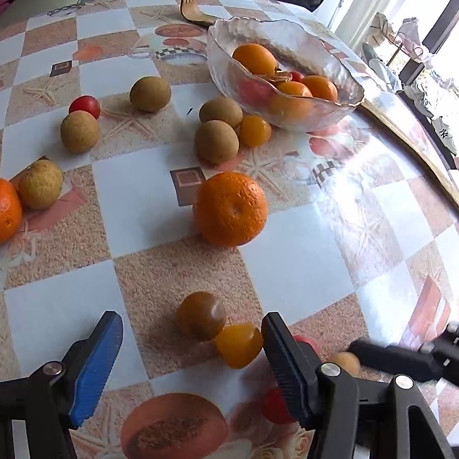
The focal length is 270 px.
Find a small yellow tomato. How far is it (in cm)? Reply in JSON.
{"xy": [238, 345], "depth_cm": 11.2}
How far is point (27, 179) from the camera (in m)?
0.116
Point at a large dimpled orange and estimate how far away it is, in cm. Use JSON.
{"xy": [230, 209], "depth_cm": 11.7}
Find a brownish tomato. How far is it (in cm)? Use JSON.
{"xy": [200, 314], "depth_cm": 11.3}
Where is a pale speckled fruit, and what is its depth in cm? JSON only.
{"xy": [40, 184], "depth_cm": 11.9}
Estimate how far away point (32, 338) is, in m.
0.113
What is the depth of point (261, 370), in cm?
12.2
